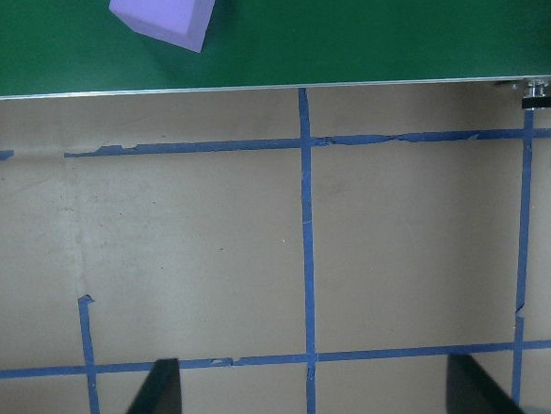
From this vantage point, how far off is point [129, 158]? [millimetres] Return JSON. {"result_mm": 458}
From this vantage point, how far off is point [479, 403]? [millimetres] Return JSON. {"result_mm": 120}
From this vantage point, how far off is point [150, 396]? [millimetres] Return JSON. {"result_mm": 121}
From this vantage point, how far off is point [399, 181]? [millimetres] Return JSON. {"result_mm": 469}
